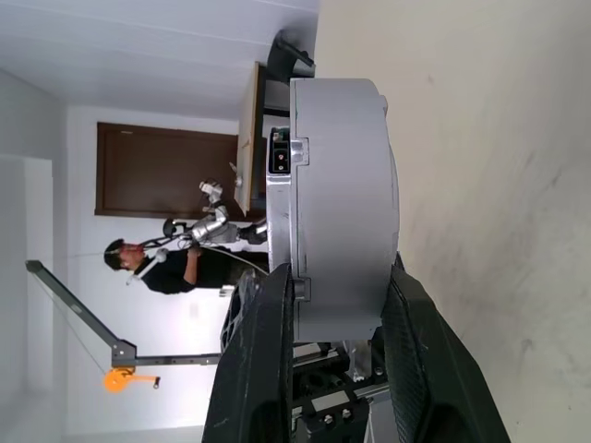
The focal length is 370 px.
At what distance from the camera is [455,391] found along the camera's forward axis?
0.206 ft

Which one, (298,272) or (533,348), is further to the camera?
(533,348)

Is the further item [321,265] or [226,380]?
[321,265]

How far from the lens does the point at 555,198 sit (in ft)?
0.58

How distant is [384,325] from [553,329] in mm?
143

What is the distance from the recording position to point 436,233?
0.897ft

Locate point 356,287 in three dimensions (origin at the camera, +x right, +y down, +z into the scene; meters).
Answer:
(0.017, 0.017, 0.090)

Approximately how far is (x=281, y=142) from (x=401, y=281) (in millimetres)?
48

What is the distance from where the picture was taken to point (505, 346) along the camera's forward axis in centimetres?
20.6

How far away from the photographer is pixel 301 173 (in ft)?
0.29

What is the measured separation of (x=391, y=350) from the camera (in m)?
0.08

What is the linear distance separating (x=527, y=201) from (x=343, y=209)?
0.16 metres

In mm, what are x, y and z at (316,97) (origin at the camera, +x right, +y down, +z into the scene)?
(7, -33, 98)

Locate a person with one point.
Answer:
(157,262)

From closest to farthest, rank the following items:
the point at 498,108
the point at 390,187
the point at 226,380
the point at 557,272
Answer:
the point at 226,380, the point at 390,187, the point at 557,272, the point at 498,108

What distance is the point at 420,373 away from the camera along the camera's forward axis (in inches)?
2.60

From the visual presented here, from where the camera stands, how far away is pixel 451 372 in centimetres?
6.6

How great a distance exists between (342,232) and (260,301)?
0.03 metres
